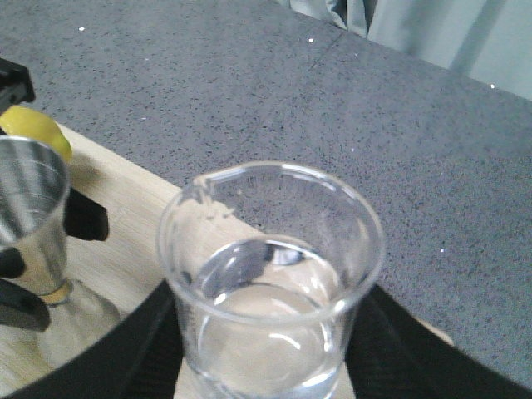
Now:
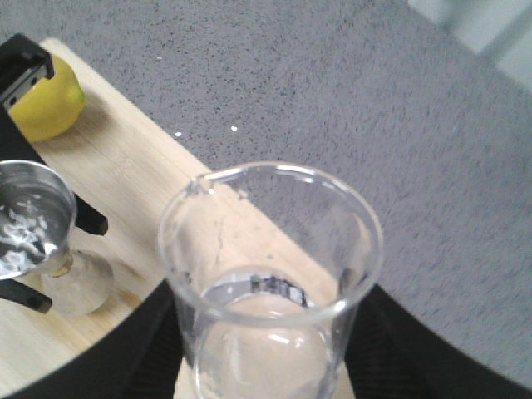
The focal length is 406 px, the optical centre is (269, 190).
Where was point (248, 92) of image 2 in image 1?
[237, 133]
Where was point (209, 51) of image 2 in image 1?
[192, 105]
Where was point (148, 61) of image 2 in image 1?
[133, 123]
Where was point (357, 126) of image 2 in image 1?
[352, 146]
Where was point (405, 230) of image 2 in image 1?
[431, 234]
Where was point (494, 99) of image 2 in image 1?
[476, 103]
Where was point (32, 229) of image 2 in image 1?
moved
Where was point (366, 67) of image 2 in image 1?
[347, 96]
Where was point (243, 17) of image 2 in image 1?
[220, 74]
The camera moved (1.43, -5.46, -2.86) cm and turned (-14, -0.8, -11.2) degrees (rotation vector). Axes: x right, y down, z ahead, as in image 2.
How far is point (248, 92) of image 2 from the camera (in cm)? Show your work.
In image 1: (237, 133)
Lens distortion: small
With the camera's turn undone = (237, 133) rotated by (14, 0.8, 11.2) degrees = (263, 22)
Disparity in y = 22 - 92 = -70 px
Pixels from centre = 22 - 190 = -168 px
Depth = (focal length * move down - pixels from centre * move ahead) / disparity = (406 * (-5.46) - (-168) * (-2.86)) / (-70) = (-2216.76 - 480.48) / (-70) = -2697.24 / (-70) = 38.5 cm
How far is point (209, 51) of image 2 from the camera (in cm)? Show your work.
In image 1: (192, 105)
Lens distortion: small
With the camera's turn undone = (192, 105) rotated by (14, 0.8, 11.2) degrees = (221, -20)
Disparity in y = -20 - 51 = -71 px
Pixels from centre = -20 - 190 = -210 px
Depth = (focal length * move down - pixels from centre * move ahead) / disparity = (406 * (-5.46) - (-210) * (-2.86)) / (-71) = (-2216.76 - 600.6) / (-71) = -2817.36 / (-71) = 39.7 cm
